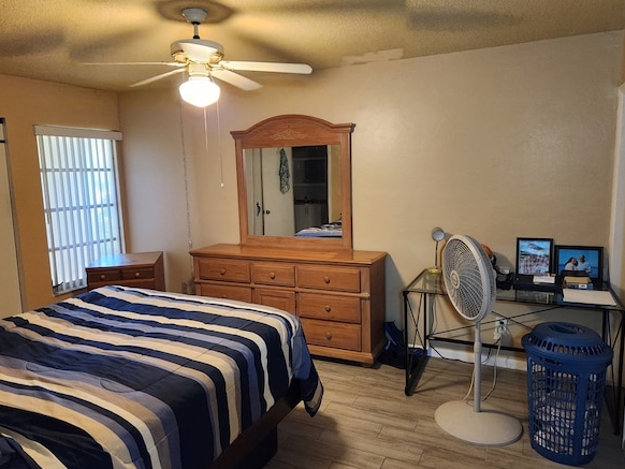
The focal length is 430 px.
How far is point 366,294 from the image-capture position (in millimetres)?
3221

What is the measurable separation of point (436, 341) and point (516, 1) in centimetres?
245

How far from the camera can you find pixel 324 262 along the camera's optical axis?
3.33 m

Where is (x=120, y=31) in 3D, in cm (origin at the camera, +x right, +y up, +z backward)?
(-114, 121, -262)

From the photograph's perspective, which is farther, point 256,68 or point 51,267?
point 51,267

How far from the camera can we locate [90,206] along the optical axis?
4423mm

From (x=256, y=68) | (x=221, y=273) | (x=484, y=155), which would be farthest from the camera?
(x=221, y=273)

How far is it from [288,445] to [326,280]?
49.6 inches

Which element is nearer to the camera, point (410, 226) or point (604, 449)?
point (604, 449)

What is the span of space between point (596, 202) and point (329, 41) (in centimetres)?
209

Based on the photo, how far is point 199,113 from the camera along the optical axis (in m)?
4.21

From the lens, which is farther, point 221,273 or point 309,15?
point 221,273

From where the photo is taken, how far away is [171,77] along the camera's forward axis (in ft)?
12.1

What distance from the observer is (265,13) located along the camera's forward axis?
2.34m

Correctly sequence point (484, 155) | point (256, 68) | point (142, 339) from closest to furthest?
point (142, 339) → point (256, 68) → point (484, 155)

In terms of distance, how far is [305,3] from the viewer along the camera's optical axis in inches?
87.3

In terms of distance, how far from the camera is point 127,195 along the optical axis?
4.71 m

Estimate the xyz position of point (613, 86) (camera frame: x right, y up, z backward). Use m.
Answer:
(1.94, 0.96, -2.75)

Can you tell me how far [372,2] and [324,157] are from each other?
156 centimetres

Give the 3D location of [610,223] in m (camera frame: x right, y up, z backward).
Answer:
(1.98, 0.07, -2.84)

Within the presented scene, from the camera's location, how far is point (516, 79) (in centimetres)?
301

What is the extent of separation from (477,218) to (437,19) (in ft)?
4.71

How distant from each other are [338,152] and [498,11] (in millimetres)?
1589
